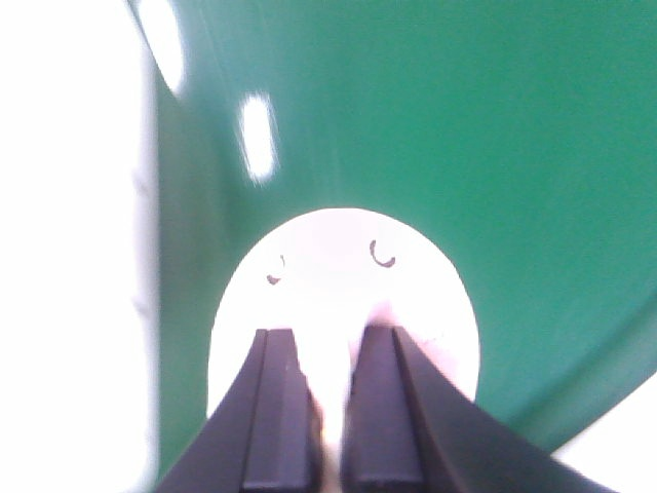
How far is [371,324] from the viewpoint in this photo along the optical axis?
11.3 cm

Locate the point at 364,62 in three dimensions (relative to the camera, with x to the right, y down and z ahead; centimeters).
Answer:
(2.3, -11.2, 33.9)

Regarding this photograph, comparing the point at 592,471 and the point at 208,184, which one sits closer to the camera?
the point at 592,471

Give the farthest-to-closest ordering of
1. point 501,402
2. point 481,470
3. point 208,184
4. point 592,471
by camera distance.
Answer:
point 208,184 > point 501,402 > point 592,471 > point 481,470

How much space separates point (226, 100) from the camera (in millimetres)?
336

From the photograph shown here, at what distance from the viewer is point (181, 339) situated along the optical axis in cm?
30.4

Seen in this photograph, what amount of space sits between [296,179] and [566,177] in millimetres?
170

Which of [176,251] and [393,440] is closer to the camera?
[393,440]

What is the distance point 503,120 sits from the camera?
1.082 ft

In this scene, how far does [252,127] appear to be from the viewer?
0.332 m

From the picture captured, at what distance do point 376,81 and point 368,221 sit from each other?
0.743 feet

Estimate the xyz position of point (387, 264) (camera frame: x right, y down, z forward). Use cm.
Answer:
(1.4, 0.9, 13.0)

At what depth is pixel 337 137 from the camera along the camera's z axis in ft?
1.085

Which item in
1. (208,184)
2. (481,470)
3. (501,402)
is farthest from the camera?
(208,184)

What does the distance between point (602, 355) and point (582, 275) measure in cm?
4.7

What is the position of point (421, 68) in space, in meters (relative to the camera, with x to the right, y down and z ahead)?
(0.060, -0.108, 0.338)

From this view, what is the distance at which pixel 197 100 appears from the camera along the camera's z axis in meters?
0.335

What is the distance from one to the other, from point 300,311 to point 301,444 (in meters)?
0.045

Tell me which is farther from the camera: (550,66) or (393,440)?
(550,66)

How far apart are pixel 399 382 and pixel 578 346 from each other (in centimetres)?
25.0

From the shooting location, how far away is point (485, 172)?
12.75 inches

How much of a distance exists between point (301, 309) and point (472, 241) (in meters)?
0.218

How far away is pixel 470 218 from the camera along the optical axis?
318mm
